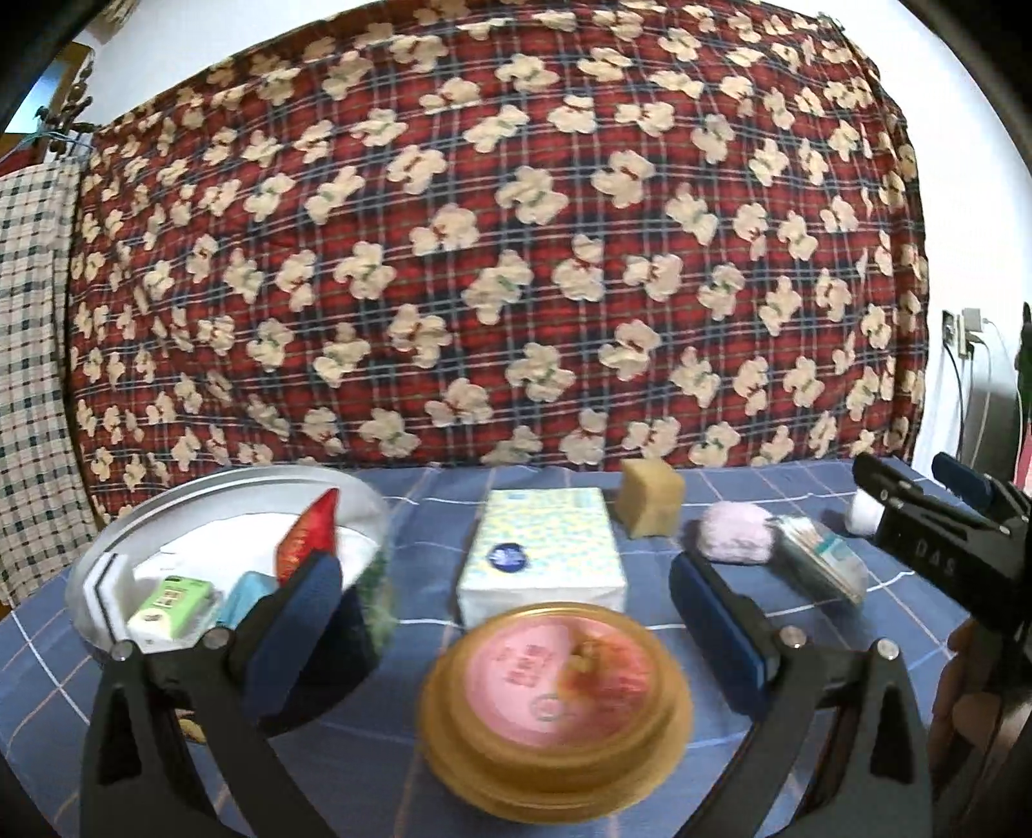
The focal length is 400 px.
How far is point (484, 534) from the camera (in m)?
0.256
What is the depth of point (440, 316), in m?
0.431
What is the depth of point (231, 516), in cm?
32.8
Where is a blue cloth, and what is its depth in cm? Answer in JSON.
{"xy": [353, 760], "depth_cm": 13.4}
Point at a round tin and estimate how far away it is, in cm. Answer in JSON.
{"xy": [556, 714], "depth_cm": 12.1}
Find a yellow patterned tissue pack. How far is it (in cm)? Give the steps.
Position in the image: (542, 545)
Endpoints: (467, 561), (615, 544)
Size in the image = √((615 - 467)² + (561 - 544)²) = 149 px
True size ≈ 9.2 cm
Depth = focal length × true size / size in the image = 400 × 9.2 / 149 = 24.7 cm
